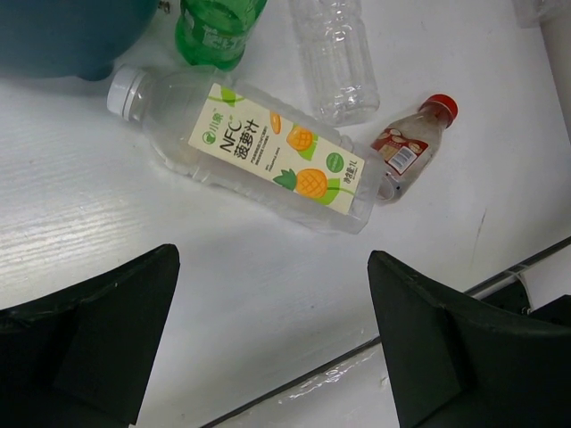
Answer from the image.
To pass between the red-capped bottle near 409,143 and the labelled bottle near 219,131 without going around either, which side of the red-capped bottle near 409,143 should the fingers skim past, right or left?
left
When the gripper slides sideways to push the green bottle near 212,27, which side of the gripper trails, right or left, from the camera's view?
right
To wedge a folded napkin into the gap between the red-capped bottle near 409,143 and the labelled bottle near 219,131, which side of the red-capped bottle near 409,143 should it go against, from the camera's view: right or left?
left
